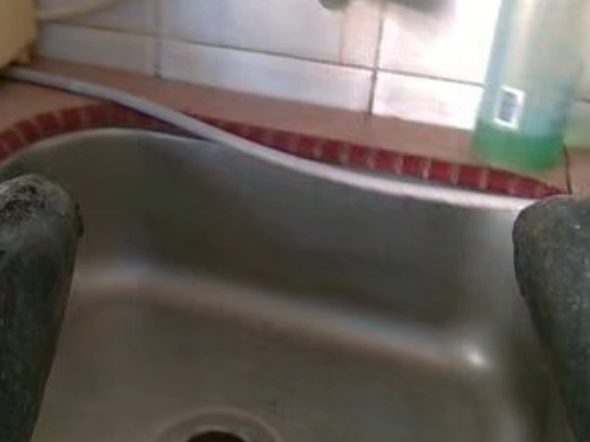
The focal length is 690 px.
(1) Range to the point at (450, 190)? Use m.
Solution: 0.469 metres
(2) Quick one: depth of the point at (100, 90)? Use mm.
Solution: 542 millimetres
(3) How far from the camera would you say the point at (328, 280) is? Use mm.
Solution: 533 millimetres
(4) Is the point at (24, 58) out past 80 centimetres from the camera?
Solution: no
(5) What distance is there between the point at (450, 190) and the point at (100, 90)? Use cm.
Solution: 28.8 centimetres
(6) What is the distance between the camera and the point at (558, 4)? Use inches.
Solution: 16.9 inches
